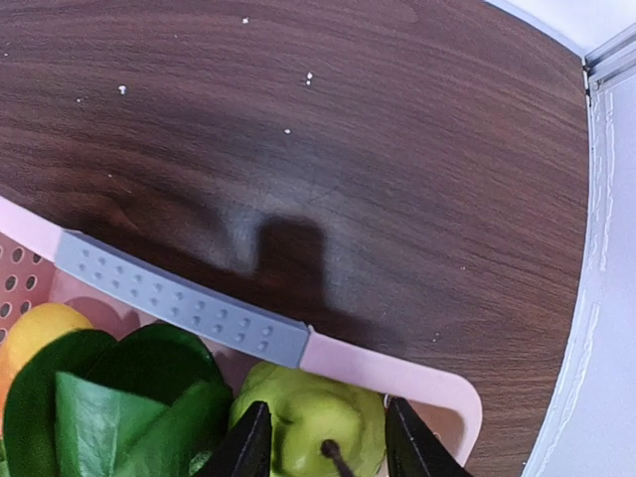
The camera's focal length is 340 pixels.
Please report the distance between the lens and pixel 498,265. -> 183 millimeters.
How far from the camera would you say pixel 238,442 is? -> 68 millimeters.
Estimate how far pixel 277,350 lies from pixel 292,236 in the physical scene. -> 91 millimeters.
How distant is pixel 491,441 from pixel 238,442? -> 191 millimeters.
Please report the distance between the lens and pixel 506,459. -> 176 millimeters.
From this vantage point, how far off is pixel 491,441? -> 176 millimeters.
Depth comparison between pixel 277,350 and pixel 292,236: which is farther? -> Pixel 292,236.
How far is pixel 187,310 from where the picture was taken? -> 83 millimeters.
